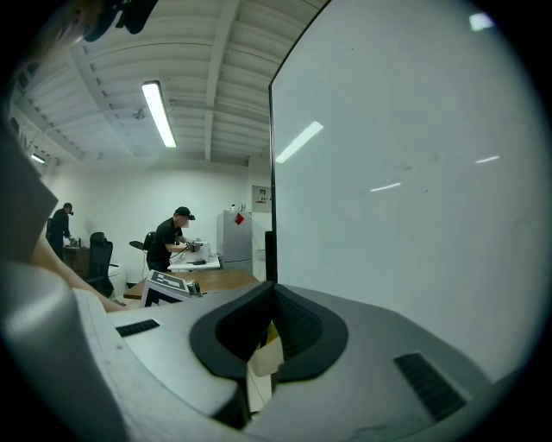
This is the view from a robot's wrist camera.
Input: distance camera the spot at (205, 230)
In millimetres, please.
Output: Roughly 2279 millimetres from the viewpoint.
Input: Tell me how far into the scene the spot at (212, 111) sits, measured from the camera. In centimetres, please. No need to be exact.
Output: It's about 123 centimetres away.
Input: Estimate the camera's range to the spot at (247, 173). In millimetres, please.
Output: It's about 2606 millimetres away.
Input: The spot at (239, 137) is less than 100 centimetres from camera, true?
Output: No
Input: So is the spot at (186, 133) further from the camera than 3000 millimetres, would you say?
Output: No
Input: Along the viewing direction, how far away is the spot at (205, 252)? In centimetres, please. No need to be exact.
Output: The depth is 140 centimetres.
